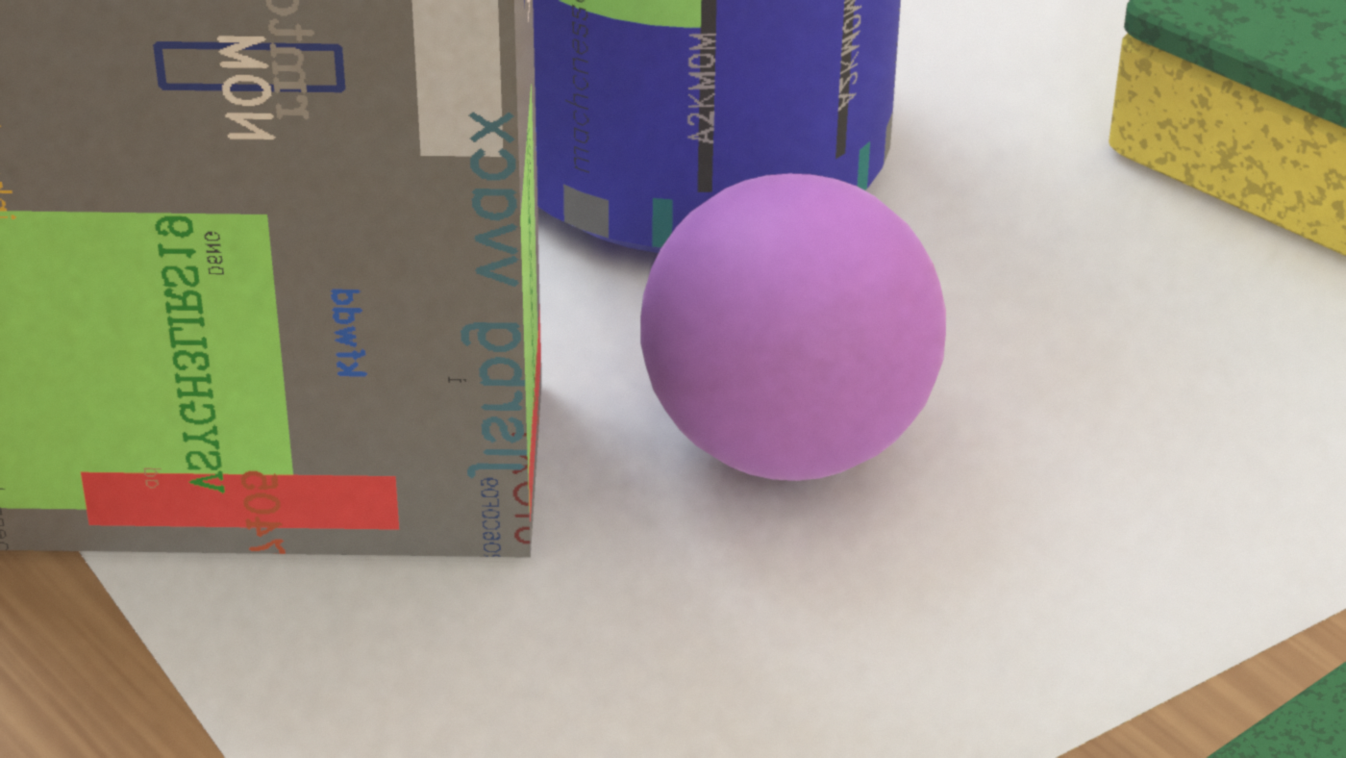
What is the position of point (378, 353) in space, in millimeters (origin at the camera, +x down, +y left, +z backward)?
(-4, 41, -408)

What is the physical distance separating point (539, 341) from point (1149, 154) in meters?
0.12

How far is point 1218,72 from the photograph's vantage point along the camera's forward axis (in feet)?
1.59

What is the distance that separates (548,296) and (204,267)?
3.64 inches

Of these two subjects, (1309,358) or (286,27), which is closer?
(286,27)

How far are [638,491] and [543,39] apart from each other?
7.4 centimetres

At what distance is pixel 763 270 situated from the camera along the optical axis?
0.42 m

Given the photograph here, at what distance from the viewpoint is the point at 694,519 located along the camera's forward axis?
441 millimetres

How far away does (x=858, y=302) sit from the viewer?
419 millimetres

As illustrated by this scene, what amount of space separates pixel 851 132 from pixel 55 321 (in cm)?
13.9

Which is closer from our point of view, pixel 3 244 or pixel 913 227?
pixel 3 244

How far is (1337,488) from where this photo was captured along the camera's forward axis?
1.470ft

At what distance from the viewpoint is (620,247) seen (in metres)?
0.49

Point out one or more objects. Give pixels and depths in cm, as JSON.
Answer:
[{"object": "ball", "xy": [793, 326], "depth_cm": 41.7}]

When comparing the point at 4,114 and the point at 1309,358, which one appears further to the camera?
the point at 1309,358

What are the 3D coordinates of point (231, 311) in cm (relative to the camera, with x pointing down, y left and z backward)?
(-0.9, 6.0, -40.4)

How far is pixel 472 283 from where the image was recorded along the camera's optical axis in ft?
1.31

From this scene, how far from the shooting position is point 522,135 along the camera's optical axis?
39.5 cm
